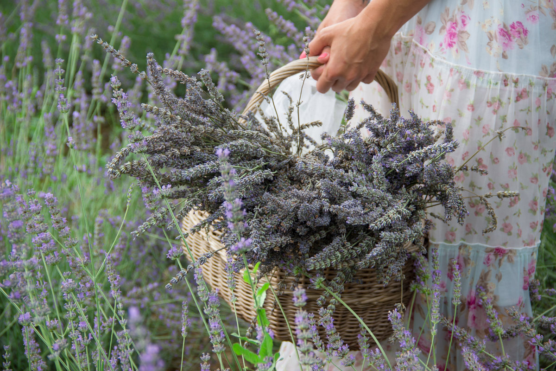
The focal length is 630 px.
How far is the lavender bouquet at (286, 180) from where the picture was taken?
I'd say 90.8 cm.
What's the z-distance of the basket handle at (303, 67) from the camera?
Estimated at 95.5 cm.
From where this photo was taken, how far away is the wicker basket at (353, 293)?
It's roughly 89.7 cm from the lens.
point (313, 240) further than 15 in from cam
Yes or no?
Yes
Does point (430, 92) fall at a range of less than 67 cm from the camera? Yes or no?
No
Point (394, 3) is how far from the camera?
91.1 cm from the camera.
